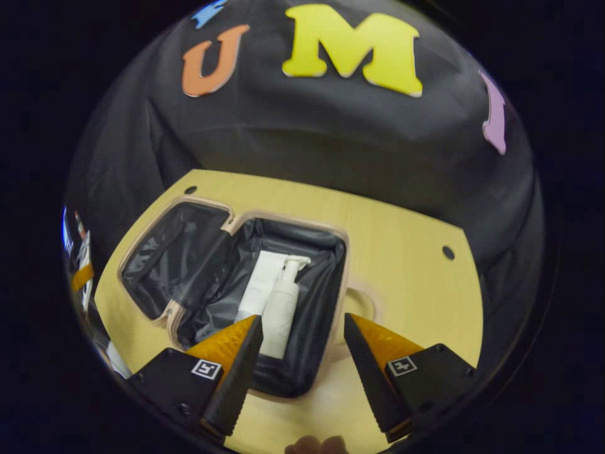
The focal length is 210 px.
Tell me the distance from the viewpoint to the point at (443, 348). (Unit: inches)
2.7 inches
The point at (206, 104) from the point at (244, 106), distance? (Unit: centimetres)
11.3 centimetres
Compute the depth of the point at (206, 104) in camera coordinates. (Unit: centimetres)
44.7 centimetres
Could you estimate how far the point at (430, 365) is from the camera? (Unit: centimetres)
5.8 centimetres
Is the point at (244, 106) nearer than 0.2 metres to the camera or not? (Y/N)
N
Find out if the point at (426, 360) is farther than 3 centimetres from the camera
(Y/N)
Y
